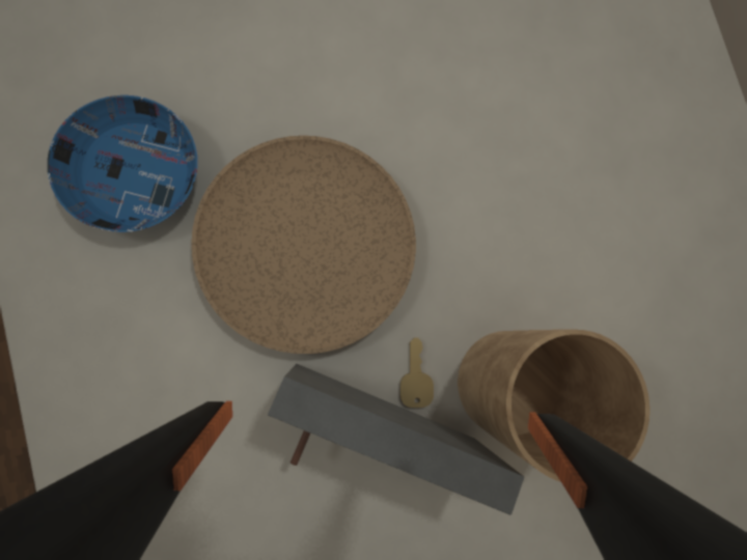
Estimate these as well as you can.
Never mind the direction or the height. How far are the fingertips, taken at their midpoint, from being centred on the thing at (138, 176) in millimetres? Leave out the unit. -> 195
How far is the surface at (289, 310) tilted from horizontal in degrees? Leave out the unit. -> 2
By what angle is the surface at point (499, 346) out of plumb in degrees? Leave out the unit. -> 1
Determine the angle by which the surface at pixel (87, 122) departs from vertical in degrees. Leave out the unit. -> 35
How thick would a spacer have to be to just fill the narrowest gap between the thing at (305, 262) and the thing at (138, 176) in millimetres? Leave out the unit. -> 8
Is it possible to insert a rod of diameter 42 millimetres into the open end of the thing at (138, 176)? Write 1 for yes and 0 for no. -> 1
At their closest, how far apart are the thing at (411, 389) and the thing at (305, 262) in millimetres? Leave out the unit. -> 26
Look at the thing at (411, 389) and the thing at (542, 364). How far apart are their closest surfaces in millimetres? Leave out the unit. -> 18
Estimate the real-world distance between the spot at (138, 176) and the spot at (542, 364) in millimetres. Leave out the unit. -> 302
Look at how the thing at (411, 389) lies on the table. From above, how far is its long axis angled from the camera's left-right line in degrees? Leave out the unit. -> 90
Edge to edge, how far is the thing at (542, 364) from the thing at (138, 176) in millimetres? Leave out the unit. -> 210
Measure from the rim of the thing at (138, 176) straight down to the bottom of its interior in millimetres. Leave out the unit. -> 15
